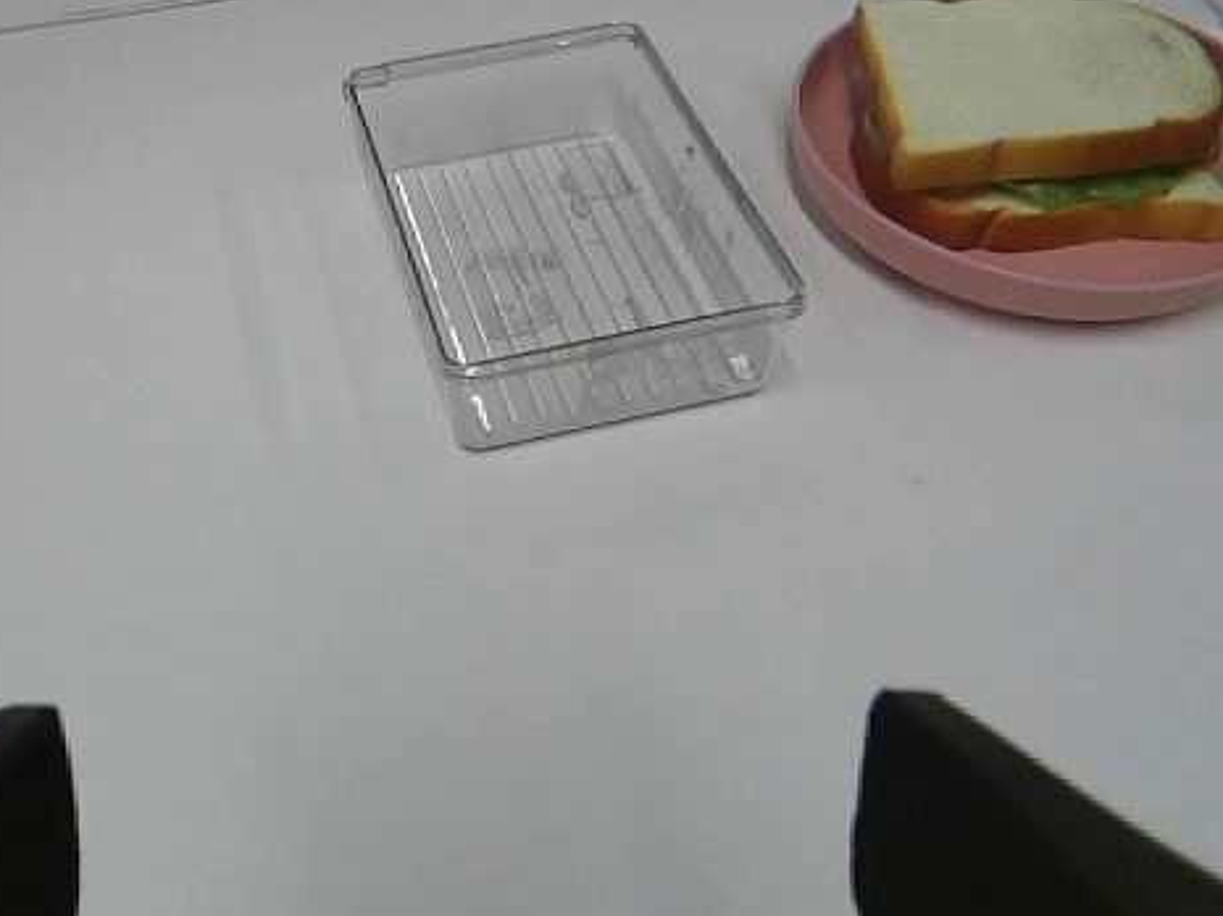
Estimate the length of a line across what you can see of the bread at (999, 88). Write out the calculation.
Actual size ≈ 13.6 cm
Edges: (875, 95), (1219, 77)
Apparent size = √((1219 − 875)² + (95 − 77)²) = 344 px
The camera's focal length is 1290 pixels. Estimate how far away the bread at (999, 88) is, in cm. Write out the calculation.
Distance from the camera = focal length × actual size ÷ apparent size = 1290 × 13.6 ÷ 344 = 51.0 cm
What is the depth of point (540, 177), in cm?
58.4
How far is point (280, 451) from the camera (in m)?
0.479
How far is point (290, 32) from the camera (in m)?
0.668
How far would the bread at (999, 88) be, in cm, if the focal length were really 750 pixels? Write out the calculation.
Distance from the camera = focal length × actual size ÷ apparent size = 750 × 13.6 ÷ 344 = 29.7 cm
